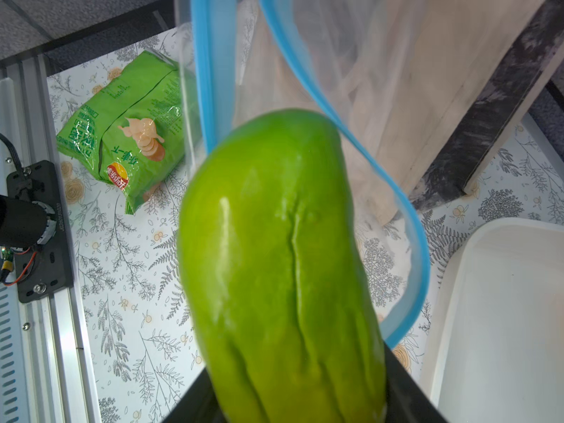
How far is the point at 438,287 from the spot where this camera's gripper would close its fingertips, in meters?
0.294

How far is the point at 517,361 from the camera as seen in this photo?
0.269 meters

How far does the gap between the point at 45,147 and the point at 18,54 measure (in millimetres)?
188

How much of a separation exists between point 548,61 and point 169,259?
0.459m

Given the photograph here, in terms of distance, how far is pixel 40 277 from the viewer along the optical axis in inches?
14.41

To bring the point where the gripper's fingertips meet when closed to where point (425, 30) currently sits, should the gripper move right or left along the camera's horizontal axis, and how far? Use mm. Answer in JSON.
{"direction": "right", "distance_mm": 93}

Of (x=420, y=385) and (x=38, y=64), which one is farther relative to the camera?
(x=38, y=64)

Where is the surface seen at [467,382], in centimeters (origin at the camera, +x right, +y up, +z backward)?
(22.8, -19.6, -27.2)

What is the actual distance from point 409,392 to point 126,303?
39.2 centimetres

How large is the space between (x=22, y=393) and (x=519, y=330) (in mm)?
653

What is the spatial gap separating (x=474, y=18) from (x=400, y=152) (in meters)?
0.112

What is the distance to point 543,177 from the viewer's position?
0.319 m

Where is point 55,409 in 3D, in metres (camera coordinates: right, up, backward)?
(-0.294, -0.240, -0.331)

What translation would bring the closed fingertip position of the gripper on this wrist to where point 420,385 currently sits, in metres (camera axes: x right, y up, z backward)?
(0.155, -0.139, -0.169)

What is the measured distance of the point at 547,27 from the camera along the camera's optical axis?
163mm

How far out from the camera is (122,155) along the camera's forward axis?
32.7 cm

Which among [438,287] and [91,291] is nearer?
[438,287]

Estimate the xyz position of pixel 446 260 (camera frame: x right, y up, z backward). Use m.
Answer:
(0.227, -0.063, -0.310)

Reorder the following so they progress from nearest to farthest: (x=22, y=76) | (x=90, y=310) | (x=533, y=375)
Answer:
(x=533, y=375)
(x=90, y=310)
(x=22, y=76)

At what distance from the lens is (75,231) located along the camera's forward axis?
1.272 feet

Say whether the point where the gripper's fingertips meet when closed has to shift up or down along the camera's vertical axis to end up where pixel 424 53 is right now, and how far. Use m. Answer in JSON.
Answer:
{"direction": "up", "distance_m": 0.161}

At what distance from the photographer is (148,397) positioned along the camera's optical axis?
32.0 cm

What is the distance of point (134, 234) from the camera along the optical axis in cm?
37.4

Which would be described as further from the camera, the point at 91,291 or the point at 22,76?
the point at 22,76

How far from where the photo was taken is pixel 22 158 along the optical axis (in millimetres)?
429

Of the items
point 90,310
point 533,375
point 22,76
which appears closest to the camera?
point 533,375

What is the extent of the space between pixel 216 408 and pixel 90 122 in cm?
40.5
